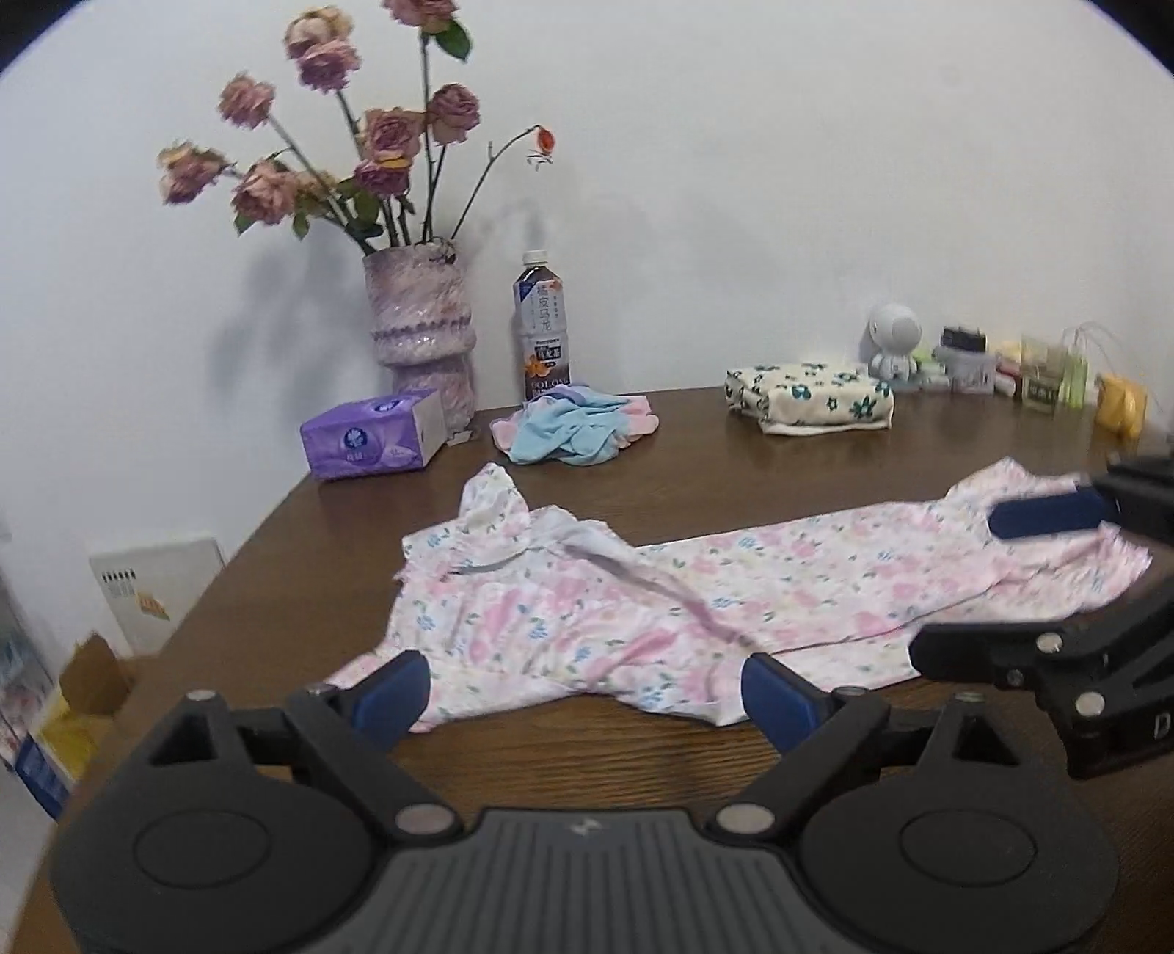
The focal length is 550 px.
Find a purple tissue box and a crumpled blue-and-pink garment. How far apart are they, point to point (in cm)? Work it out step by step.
Purple tissue box: pixel (375, 445), depth ≈ 52.7 cm
Crumpled blue-and-pink garment: pixel (573, 434), depth ≈ 51.7 cm
Gap in the image plane ≈ 20.5 cm
Depth gap = 52.7 − 51.7 = 1.0 cm
Distance = √(gap in the image plane² + depth gap²) = √(20.5² + 1.0²) = 20.5 cm
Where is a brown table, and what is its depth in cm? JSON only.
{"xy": [844, 448], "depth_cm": 50.6}
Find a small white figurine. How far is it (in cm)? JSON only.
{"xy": [894, 342], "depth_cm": 69.2}
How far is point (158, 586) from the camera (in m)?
0.87
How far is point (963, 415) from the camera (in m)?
0.60
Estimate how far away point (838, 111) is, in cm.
58.2
